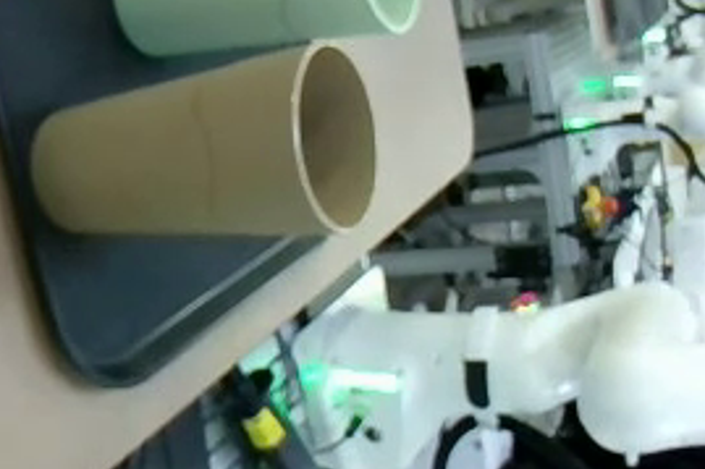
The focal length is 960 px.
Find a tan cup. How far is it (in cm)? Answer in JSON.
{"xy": [255, 145], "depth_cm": 39.3}
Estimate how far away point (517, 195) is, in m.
2.63
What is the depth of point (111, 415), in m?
0.52
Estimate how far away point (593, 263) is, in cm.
238.7
